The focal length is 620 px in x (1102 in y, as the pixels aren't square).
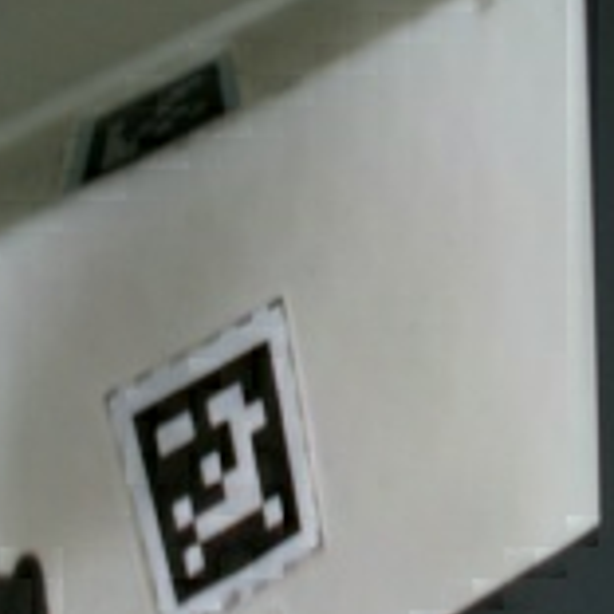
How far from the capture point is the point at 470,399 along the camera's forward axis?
9.8cm

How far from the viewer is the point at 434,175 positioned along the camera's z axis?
0.09m

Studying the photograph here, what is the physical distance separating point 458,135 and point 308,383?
0.03 metres

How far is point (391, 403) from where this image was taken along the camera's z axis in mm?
94

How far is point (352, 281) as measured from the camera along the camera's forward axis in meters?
0.09

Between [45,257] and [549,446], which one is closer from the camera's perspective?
[45,257]

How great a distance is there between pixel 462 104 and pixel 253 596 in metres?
0.05

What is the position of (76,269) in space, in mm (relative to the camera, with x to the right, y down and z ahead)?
(-30, -3, 81)

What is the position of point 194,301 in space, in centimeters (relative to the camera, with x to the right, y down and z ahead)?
(-1.5, 0.0, 8.5)

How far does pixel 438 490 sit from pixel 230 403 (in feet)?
0.12

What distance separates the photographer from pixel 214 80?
0.09 m

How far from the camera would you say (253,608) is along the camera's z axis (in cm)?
9.8

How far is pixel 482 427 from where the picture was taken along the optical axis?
99 millimetres

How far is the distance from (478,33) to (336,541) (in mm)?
48

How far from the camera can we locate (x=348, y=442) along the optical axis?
94 mm

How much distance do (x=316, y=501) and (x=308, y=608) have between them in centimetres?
1.1

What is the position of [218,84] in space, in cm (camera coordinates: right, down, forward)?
(-1.3, -1.8, 8.9)

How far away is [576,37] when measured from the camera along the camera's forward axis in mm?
91

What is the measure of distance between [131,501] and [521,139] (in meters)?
0.06
